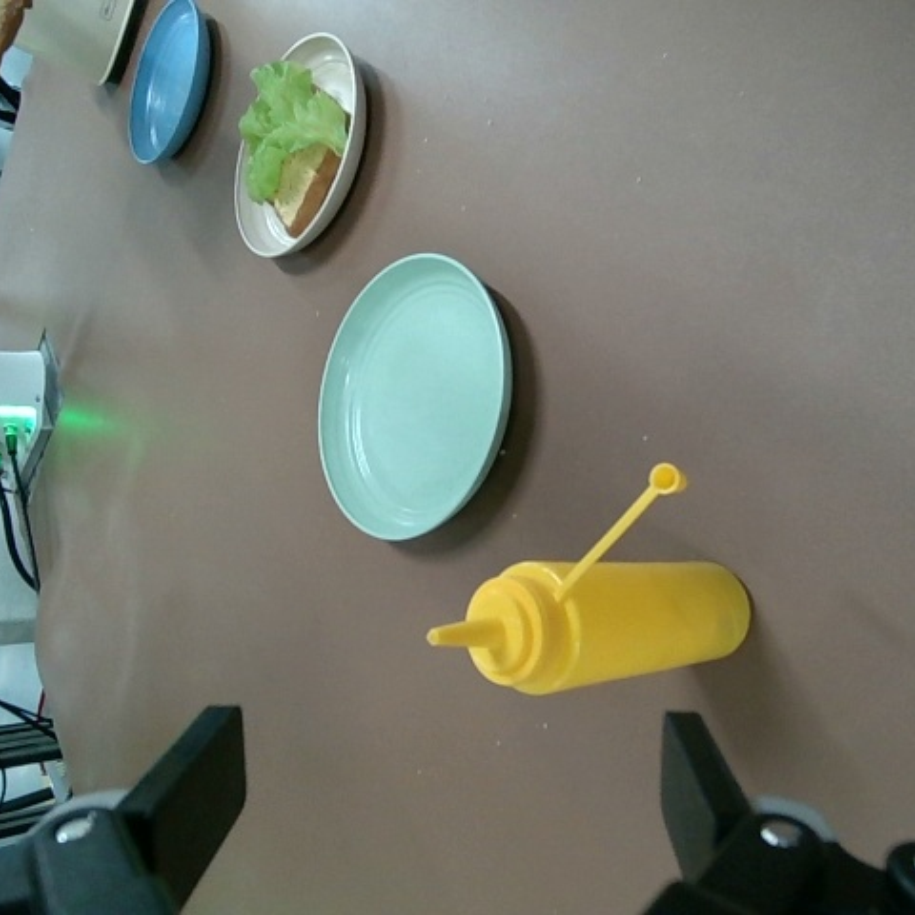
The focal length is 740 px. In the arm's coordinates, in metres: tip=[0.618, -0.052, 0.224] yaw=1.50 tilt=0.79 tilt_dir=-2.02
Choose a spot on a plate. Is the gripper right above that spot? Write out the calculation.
Plate: at (416, 386)
Going straight down, the gripper lands at: (821, 646)
Error right in the image ≈ -0.274 m
Error up in the image ≈ 0.167 m
Image right, in the arm's axes = (cos(yaw), sin(yaw)) = (cos(1.50), sin(1.50)) = (0.071, 0.997)
Image up, in the arm's axes = (-sin(yaw), cos(yaw)) = (-0.997, 0.071)
Move = error right · image right + error up · image up = -0.274 · (0.071, 0.997) + 0.167 · (-0.997, 0.071) = (-0.186, -0.261) m
Target = tip + move = (0.618, -0.052) + (-0.186, -0.261) = (0.432, -0.313) m
Distance to move = √((-0.186)² + (-0.261)²) = 0.320 m
Lined up (within 0.02 m)? 0.320 ≥ 0.02, so no
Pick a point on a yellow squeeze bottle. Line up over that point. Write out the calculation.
Yellow squeeze bottle: at (551, 628)
Going straight down, the gripper lands at: (821, 646)
Error right in the image ≈ -0.038 m
Error up in the image ≈ 0.015 m
Image right, in the arm's axes = (cos(yaw), sin(yaw)) = (cos(1.50), sin(1.50)) = (0.071, 0.997)
Image up, in the arm's axes = (-sin(yaw), cos(yaw)) = (-0.997, 0.071)
Move = error right · image right + error up · image up = -0.038 · (0.071, 0.997) + 0.015 · (-0.997, 0.071) = (-0.018, -0.037) m
Target = tip + move = (0.618, -0.052) + (-0.018, -0.037) = (0.600, -0.089) m
Distance to move = √((-0.018)² + (-0.037)²) = 0.041 m
Lined up before moving (within 0.02 m)? 0.041 ≥ 0.02, so no
